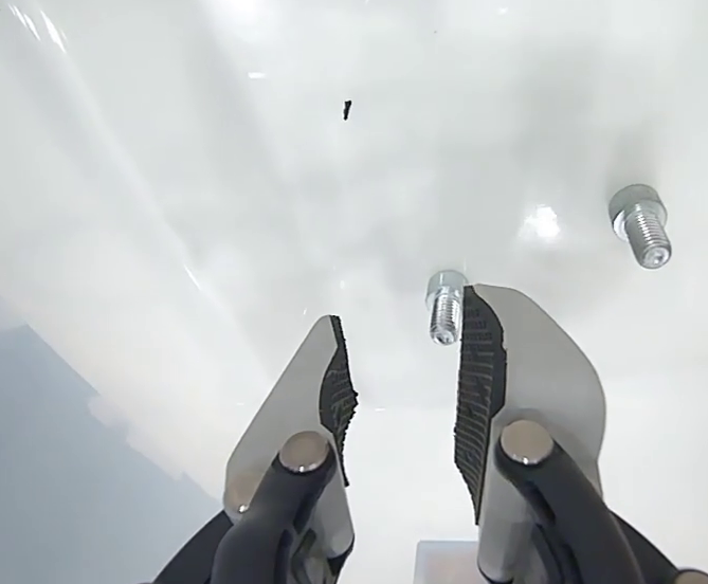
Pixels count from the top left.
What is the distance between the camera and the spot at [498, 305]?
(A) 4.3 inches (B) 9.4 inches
(A)
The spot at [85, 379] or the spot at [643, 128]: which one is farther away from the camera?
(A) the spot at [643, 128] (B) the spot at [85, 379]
(B)
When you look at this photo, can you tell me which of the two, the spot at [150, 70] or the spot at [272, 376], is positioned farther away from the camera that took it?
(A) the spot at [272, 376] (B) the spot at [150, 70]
(A)
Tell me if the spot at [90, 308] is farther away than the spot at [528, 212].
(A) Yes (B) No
(A)
